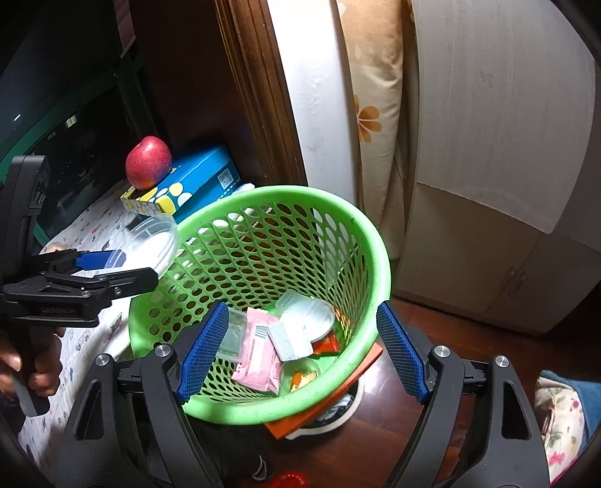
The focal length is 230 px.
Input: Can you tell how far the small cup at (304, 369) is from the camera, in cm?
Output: 33.7 cm
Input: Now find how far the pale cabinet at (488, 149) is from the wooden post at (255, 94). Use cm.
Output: 40.9 cm
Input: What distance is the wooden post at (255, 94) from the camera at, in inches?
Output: 10.8 in
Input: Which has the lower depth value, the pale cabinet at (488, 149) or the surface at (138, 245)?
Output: the surface at (138, 245)
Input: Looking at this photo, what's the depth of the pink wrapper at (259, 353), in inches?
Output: 12.3 in
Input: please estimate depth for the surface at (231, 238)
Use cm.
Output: 32.4 cm
